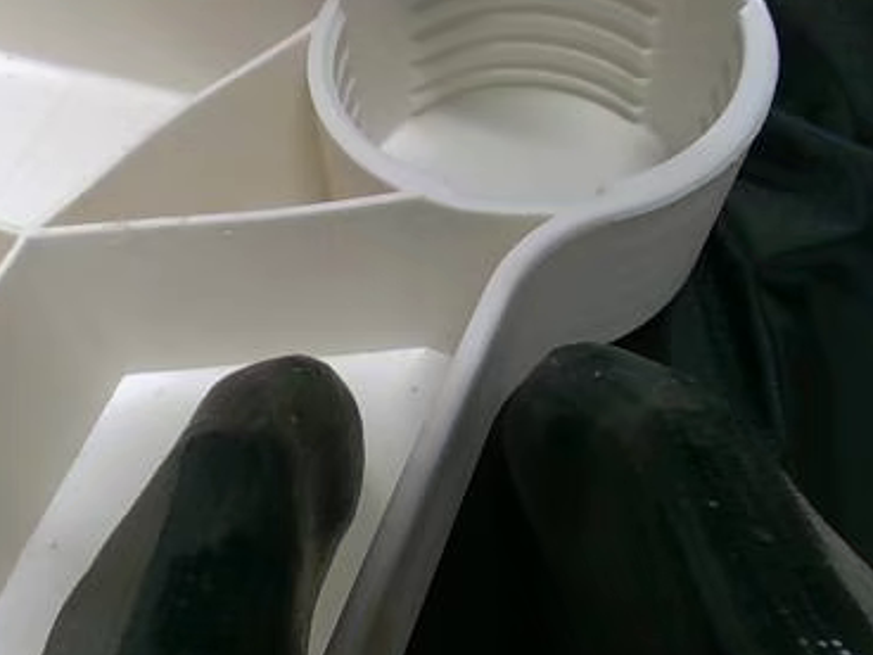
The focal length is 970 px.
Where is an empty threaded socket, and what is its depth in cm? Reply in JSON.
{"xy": [539, 46], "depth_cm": 14.3}
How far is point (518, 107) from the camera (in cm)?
14.0
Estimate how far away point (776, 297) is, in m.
0.121
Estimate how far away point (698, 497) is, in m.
0.063
